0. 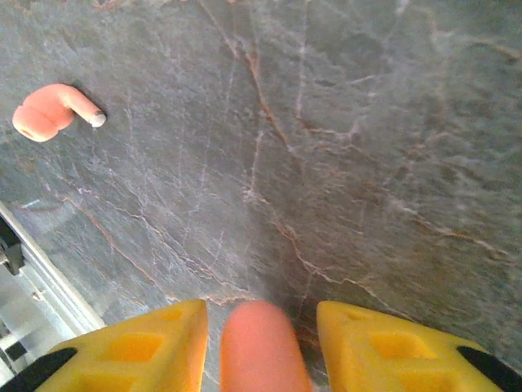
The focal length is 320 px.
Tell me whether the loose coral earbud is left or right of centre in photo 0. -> left
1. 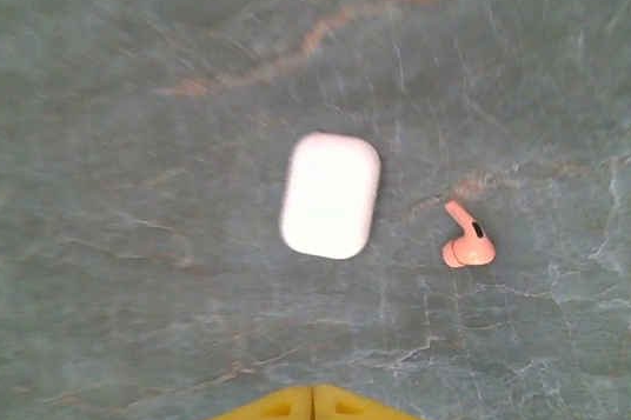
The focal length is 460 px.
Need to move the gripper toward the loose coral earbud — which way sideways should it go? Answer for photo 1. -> right
